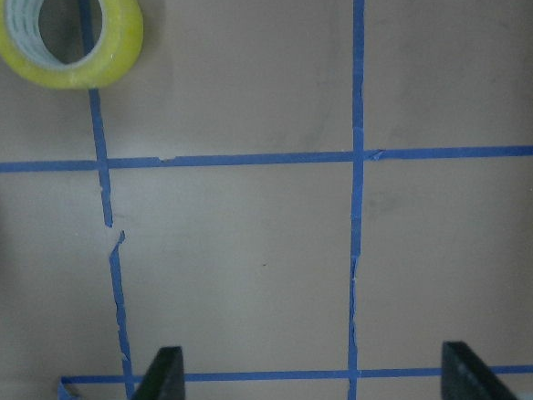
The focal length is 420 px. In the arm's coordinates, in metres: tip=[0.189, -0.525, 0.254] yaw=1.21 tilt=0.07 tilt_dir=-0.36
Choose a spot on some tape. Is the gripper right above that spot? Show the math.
Tape: at (14, 3)
Spot straight below the gripper: (292, 214)
Offset right in the image ≈ -0.225 m
Offset up in the image ≈ 0.192 m
Image right, in the arm's axes = (cos(yaw), sin(yaw)) = (cos(1.21), sin(1.21)) = (0.353, 0.936)
Image up, in the arm's axes = (-sin(yaw), cos(yaw)) = (-0.936, 0.353)
Move = offset right * image right + offset up * image up = -0.225 * (0.353, 0.936) + 0.192 * (-0.936, 0.353) = (-0.259, -0.143) m
New position = tip + move = (0.189, -0.525) + (-0.259, -0.143) = (-0.070, -0.668) m
Length of the move = sqrt((-0.259)^2 + (-0.143)^2) = 0.296 m
Lined up (within 0.02 m)? 0.296 >= 0.02, so no
